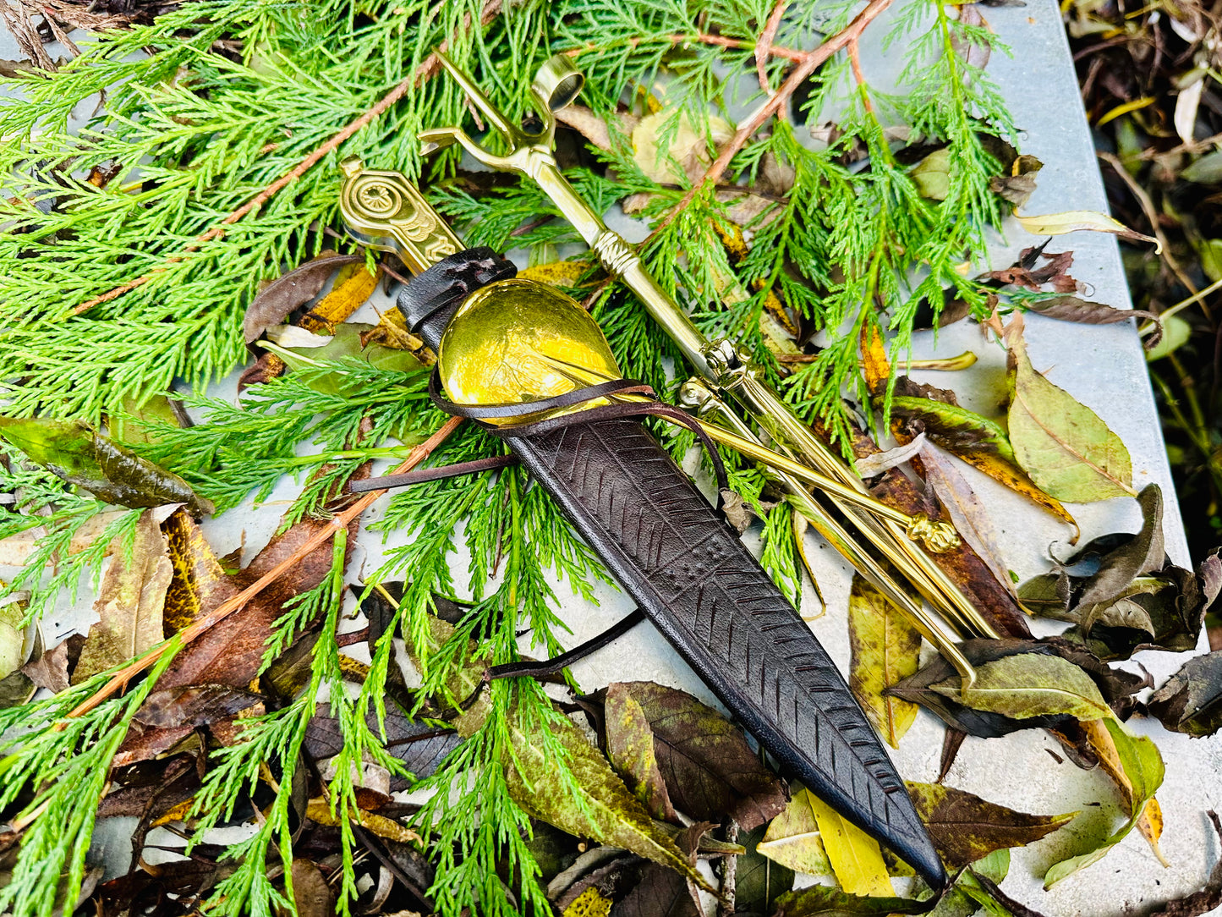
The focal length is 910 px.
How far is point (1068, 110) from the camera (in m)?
0.28
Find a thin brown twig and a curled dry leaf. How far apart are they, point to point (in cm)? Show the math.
Thin brown twig: pixel (264, 579), depth ≈ 21.2 cm
Curled dry leaf: pixel (1004, 650), depth ≈ 20.7 cm
Gap in the image plane ≈ 17.0 cm
Depth gap = 21.2 - 20.7 = 0.5 cm
Distance = sqrt(gap in the image plane^2 + depth gap^2) = sqrt(17.0^2 + 0.5^2) = 17.0 cm
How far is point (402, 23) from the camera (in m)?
0.25
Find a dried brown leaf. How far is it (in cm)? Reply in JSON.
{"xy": [128, 601], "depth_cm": 21.1}
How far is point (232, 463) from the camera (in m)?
0.23
